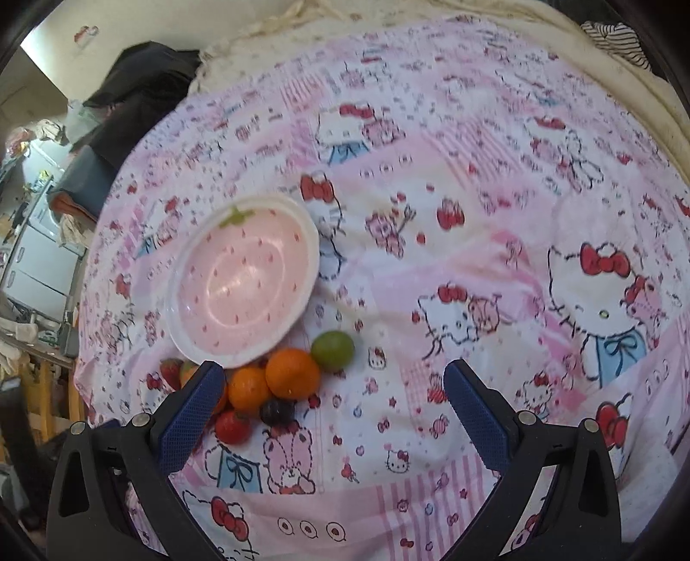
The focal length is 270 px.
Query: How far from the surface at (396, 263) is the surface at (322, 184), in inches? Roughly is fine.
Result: about 5 inches
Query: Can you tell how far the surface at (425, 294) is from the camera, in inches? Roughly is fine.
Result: about 8 inches
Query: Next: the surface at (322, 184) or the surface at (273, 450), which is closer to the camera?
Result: the surface at (273, 450)
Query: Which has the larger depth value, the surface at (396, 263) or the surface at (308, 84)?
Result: the surface at (308, 84)
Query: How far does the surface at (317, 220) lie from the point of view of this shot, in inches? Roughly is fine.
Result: about 10 inches
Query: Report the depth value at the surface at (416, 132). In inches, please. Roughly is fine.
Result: about 10 inches
